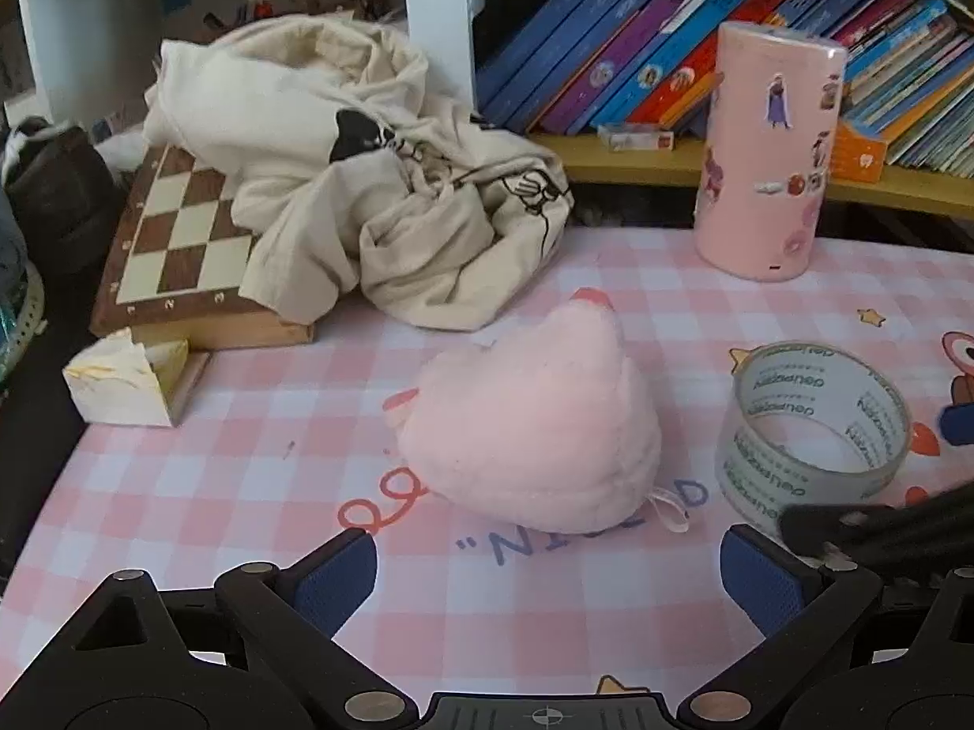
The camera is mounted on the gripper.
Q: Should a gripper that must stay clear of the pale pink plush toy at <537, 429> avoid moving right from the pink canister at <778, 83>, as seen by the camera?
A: No.
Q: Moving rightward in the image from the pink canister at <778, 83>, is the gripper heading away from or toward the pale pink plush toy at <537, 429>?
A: Away from.
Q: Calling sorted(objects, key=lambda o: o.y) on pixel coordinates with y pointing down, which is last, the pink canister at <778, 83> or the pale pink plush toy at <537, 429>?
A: The pale pink plush toy.
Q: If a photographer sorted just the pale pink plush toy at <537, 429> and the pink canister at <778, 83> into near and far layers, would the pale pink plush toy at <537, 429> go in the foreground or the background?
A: The foreground.
